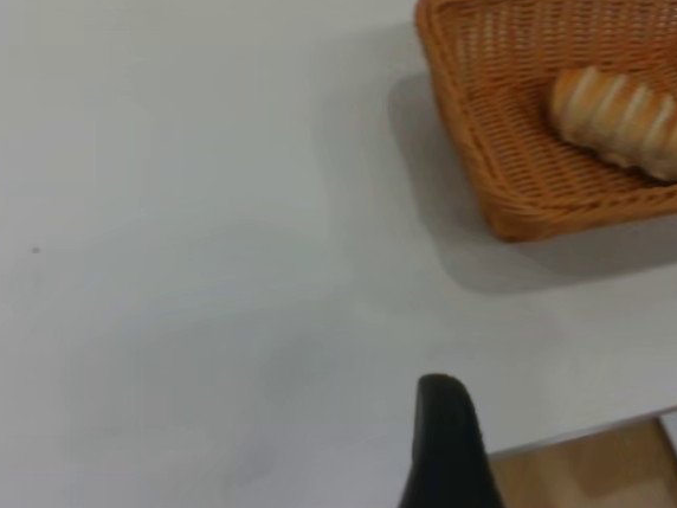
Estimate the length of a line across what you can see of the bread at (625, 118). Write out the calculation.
Actual span ≈ 5.8 cm
Opposite edges: (612, 162), (638, 80)
Span in pixels = √((638 - 612)² + (162 - 80)²) = 86 px
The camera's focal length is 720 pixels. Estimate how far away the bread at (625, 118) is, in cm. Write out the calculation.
Distance from the camera = focal length × actual span / span in pixels = 720 × 5.8 / 86 = 48.6 cm
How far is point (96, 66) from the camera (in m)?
0.58
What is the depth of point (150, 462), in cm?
43.0
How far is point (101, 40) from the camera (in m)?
0.59
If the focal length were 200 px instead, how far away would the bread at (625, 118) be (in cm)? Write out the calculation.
Distance from the camera = focal length × actual span / span in pixels = 200 × 5.8 / 86 = 13.5 cm
